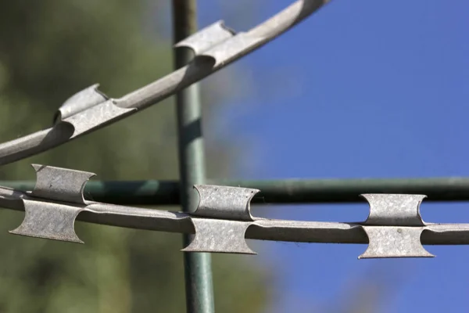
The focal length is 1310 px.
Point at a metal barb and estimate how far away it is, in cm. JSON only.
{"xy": [52, 210], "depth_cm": 20.6}
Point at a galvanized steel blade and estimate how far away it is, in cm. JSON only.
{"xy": [49, 221], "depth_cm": 20.6}
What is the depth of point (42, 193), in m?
0.208
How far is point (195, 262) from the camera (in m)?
0.233
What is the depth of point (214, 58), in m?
0.234
